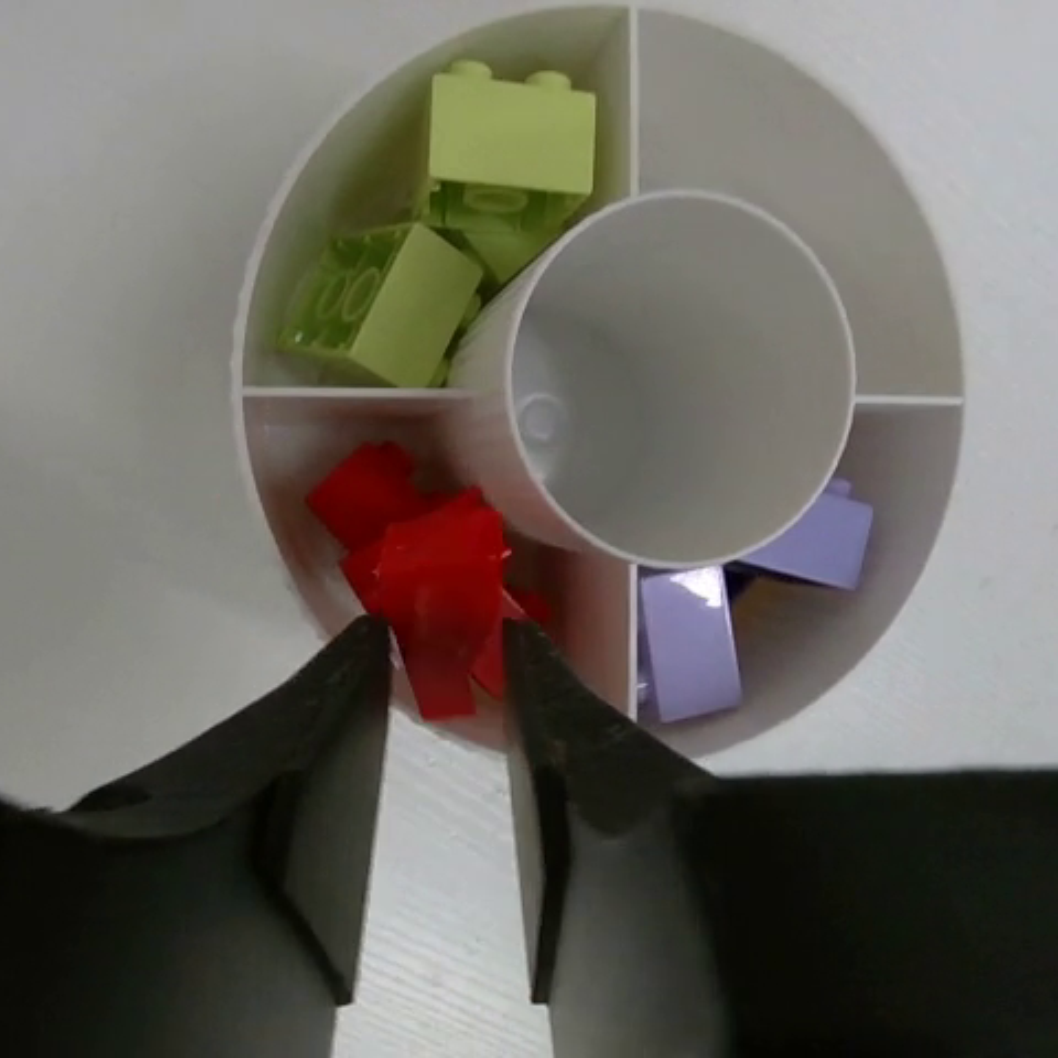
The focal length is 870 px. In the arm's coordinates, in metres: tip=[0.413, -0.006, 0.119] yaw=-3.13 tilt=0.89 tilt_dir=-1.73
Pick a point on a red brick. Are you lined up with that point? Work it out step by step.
Red brick: at (435, 569)
Going straight down, the gripper lands at: (436, 633)
Error right in the picture ~ 0.000 m
Error up in the picture ~ 0.011 m
Picture right, in the arm's axes = (cos(yaw), sin(yaw)) = (cos(-3.13), sin(-3.13)) = (-1.000, -0.012)
Picture up, in the arm's axes = (-sin(yaw), cos(yaw)) = (0.012, -1.000)
Move = error right * picture right + error up * picture up = 0.000 * (-1.000, -0.012) + 0.011 * (0.012, -1.000) = (0.000, -0.011) m
New position = tip + move = (0.413, -0.006) + (0.000, -0.011) = (0.413, -0.017) m
Length of the move = sqrt(0.000**2 + (-0.011)**2) = 0.011 m
Lined up (within 0.02 m)? 0.011 < 0.02, so yes
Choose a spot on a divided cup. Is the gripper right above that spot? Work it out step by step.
Divided cup: at (776, 133)
Going straight down, the gripper lands at: (436, 633)
Error right in the picture ~ 0.073 m
Error up in the picture ~ 0.098 m
Picture right, in the arm's axes = (cos(yaw), sin(yaw)) = (cos(-3.13), sin(-3.13)) = (-1.000, -0.012)
Picture up, in the arm's axes = (-sin(yaw), cos(yaw)) = (0.012, -1.000)
Move = error right * picture right + error up * picture up = 0.073 * (-1.000, -0.012) + 0.098 * (0.012, -1.000) = (-0.072, -0.099) m
New position = tip + move = (0.413, -0.006) + (-0.072, -0.099) = (0.341, -0.105) m
Length of the move = sqrt((-0.072)**2 + (-0.099)**2) = 0.122 m
Lined up (within 0.02 m)? 0.122 >= 0.02, so no
